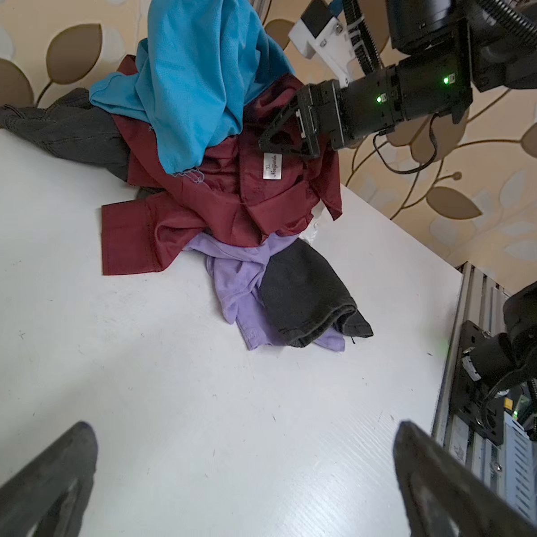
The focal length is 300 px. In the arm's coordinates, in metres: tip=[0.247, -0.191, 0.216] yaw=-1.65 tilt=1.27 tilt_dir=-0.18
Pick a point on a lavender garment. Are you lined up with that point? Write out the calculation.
Lavender garment: pixel (234, 265)
Going straight down, the gripper lands at: (163, 531)
Error right in the image: about 0.042 m
Error up in the image: about 0.247 m
Image right, in the arm's axes = (cos(yaw), sin(yaw)) = (cos(-1.65), sin(-1.65)) = (-0.079, -0.997)
Image up, in the arm's axes = (-sin(yaw), cos(yaw)) = (0.997, -0.079)
Move = error right * image right + error up * image up = 0.042 * (-0.079, -0.997) + 0.247 * (0.997, -0.079) = (0.243, -0.061) m
Target = tip + move = (0.247, -0.191) + (0.243, -0.061) = (0.490, -0.252) m
Distance to move = sqrt(0.243^2 + (-0.061)^2) = 0.251 m
Lined up (within 0.02 m)? 0.251 >= 0.02, so no
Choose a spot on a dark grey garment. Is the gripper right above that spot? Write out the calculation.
Dark grey garment: pixel (73, 129)
Going straight down, the gripper lands at: (163, 531)
Error right in the image: about -0.199 m
Error up in the image: about 0.382 m
Image right, in the arm's axes = (cos(yaw), sin(yaw)) = (cos(-1.65), sin(-1.65)) = (-0.079, -0.997)
Image up, in the arm's axes = (-sin(yaw), cos(yaw)) = (0.997, -0.079)
Move = error right * image right + error up * image up = -0.199 * (-0.079, -0.997) + 0.382 * (0.997, -0.079) = (0.397, 0.168) m
Target = tip + move = (0.247, -0.191) + (0.397, 0.168) = (0.644, -0.023) m
Distance to move = sqrt(0.397^2 + 0.168^2) = 0.431 m
Lined up (within 0.02 m)? 0.431 >= 0.02, so no
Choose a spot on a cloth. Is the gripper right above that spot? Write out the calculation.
Cloth: pixel (210, 60)
Going straight down, the gripper lands at: (163, 531)
Error right in the image: about -0.039 m, ignoring height (the point only appears right of the landing spot because of the viewpoint)
Error up in the image: about 0.341 m
Image right, in the arm's axes = (cos(yaw), sin(yaw)) = (cos(-1.65), sin(-1.65)) = (-0.079, -0.997)
Image up, in the arm's axes = (-sin(yaw), cos(yaw)) = (0.997, -0.079)
Move = error right * image right + error up * image up = -0.039 * (-0.079, -0.997) + 0.341 * (0.997, -0.079) = (0.343, 0.012) m
Target = tip + move = (0.247, -0.191) + (0.343, 0.012) = (0.590, -0.179) m
Distance to move = sqrt(0.343^2 + 0.012^2) = 0.343 m
Lined up (within 0.02 m)? 0.343 >= 0.02, so no
